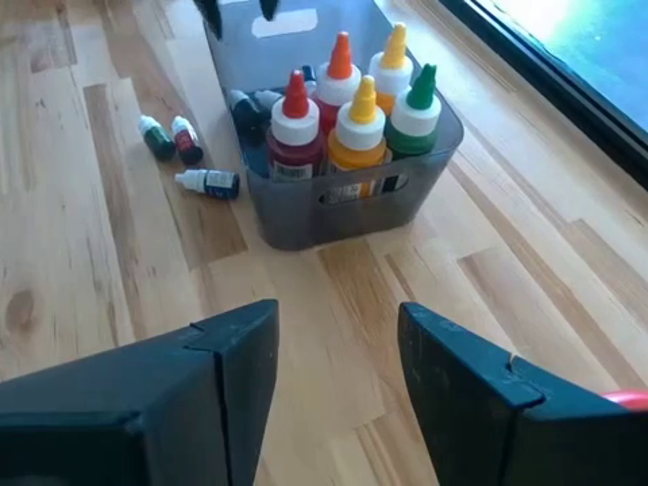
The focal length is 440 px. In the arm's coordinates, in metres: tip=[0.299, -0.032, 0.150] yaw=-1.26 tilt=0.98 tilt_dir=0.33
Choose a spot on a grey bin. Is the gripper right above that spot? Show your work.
Grey bin: pixel (369, 191)
Spot straight below the gripper: (329, 449)
Error right in the image ≈ 0.026 m
Error up in the image ≈ 0.130 m
Image right, in the arm's axes = (cos(yaw), sin(yaw)) = (cos(-1.26), sin(-1.26)) = (0.306, -0.952)
Image up, in the arm's axes = (-sin(yaw), cos(yaw)) = (0.952, 0.306)
Move = error right · image right + error up · image up = 0.026 · (0.306, -0.952) + 0.130 · (0.952, 0.306) = (0.132, 0.015) m
Goal = tip + move = (0.299, -0.032) + (0.132, 0.015) = (0.431, -0.017) m
Distance to move = √(0.132² + 0.015²) = 0.133 m
Lined up (within 0.02 m)? 0.133 ≥ 0.02, so no
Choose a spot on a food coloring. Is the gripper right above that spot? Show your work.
Food coloring: pixel (342, 114)
Spot straight below the gripper: (329, 449)
Error right in the image ≈ 0.008 m
Error up in the image ≈ 0.142 m
Image right, in the arm's axes = (cos(yaw), sin(yaw)) = (cos(-1.26), sin(-1.26)) = (0.306, -0.952)
Image up, in the arm's axes = (-sin(yaw), cos(yaw)) = (0.952, 0.306)
Move = error right · image right + error up · image up = 0.008 · (0.306, -0.952) + 0.142 · (0.952, 0.306) = (0.138, 0.036) m
Goal = tip + move = (0.299, -0.032) + (0.138, 0.036) = (0.437, 0.004) m
Distance to move = √(0.138² + 0.036²) = 0.143 m
Lined up (within 0.02 m)? 0.143 ≥ 0.02, so no
